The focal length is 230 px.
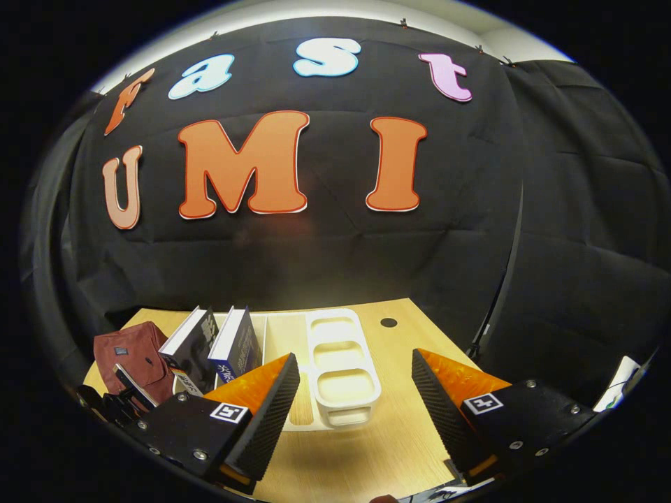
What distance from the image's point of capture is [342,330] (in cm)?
39.1

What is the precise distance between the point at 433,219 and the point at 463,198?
140mm

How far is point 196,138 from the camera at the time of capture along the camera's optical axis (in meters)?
0.41

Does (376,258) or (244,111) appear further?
(376,258)

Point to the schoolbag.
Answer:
(131, 350)

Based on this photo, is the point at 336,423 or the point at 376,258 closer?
the point at 336,423

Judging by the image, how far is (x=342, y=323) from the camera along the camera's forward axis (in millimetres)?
412

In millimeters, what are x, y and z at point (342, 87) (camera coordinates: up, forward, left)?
(478, 428, -12)

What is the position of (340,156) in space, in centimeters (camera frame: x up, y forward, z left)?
(26.3, 50.5, -0.9)

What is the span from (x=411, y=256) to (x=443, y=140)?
1.385 ft

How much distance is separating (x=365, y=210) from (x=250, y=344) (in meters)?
0.45

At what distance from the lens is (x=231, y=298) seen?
65.1 cm

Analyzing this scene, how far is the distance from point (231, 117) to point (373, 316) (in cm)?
76.8

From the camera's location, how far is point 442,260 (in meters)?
0.69

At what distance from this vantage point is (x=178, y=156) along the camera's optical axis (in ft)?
1.39

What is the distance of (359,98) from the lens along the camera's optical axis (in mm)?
448

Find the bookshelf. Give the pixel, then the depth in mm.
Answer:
[340,369], 305 mm

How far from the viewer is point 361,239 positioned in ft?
2.04

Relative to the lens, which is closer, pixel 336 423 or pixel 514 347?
pixel 336 423
